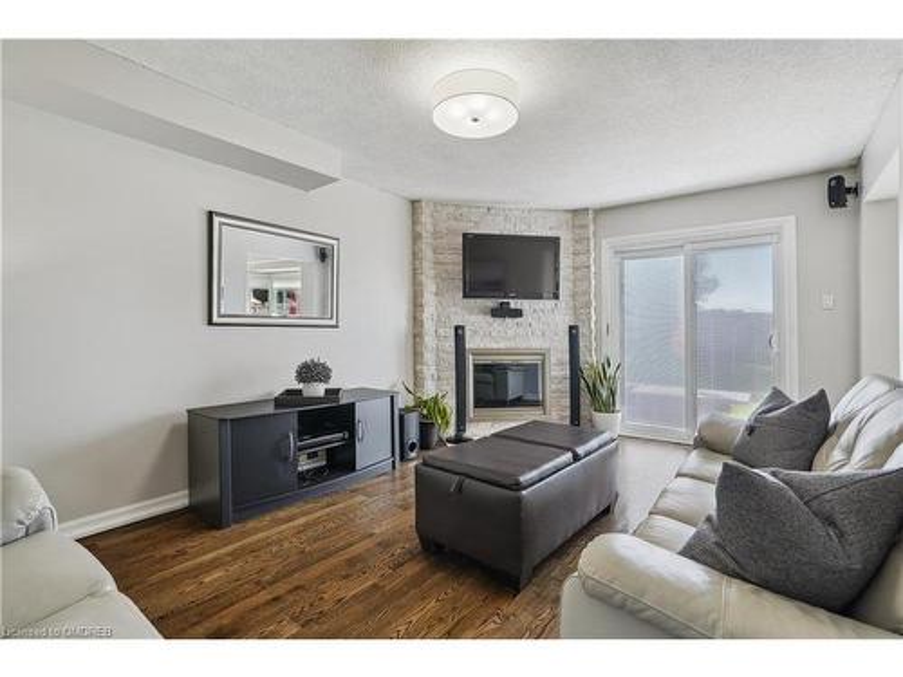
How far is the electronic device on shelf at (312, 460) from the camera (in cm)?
311.9
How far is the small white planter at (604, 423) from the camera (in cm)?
427.7
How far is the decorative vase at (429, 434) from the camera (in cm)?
387.9
